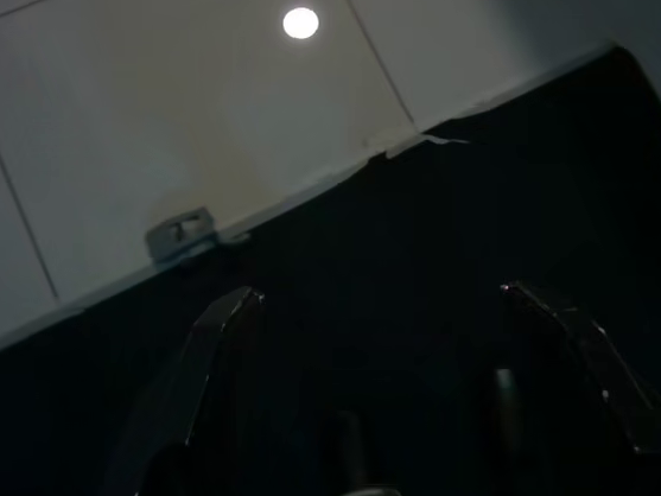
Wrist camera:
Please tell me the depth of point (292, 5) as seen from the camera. 79.9 cm
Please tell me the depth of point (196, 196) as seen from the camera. 73.0 cm
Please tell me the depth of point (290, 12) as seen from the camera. 79.3 cm
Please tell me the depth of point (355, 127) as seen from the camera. 78.2 cm
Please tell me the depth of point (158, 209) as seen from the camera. 72.0 cm
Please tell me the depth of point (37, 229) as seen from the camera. 69.9 cm
